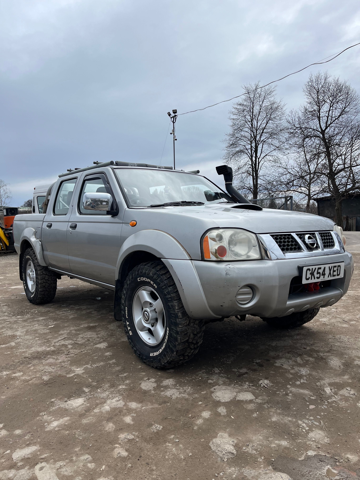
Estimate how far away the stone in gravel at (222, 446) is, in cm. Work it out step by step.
Edges: (216, 437), (235, 455)
Actual size ≈ 14.2 cm
Size in pixels = √((235 − 216)² + (455 − 437)²) = 26 px
Focal length ≈ 350 px
Depth = focal length × actual size ÷ size in pixels = 350 × 14.2 ÷ 26 = 191.2 cm
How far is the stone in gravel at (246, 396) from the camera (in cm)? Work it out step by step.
Edges: (235, 397), (254, 397)
Actual size ≈ 13.1 cm
Size in pixels = 254 − 235 = 19 px
Depth = focal length × actual size ÷ size in pixels = 350 × 13.1 ÷ 19 = 241.3 cm
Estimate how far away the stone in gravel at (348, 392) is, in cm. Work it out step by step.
Edges: (338, 393), (356, 392)
Actual size ≈ 12.5 cm
Size in pixels = √((356 − 338)² + (393 − 392)²) = 18 px
Depth = focal length × actual size ÷ size in pixels = 350 × 12.5 ÷ 18 = 243.1 cm
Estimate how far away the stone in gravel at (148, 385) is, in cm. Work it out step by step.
Edges: (140, 385), (156, 385)
Actual size ≈ 12.3 cm
Size in pixels = 156 − 140 = 16 px
Depth = focal length × actual size ÷ size in pixels = 350 × 12.3 ÷ 16 = 269.1 cm
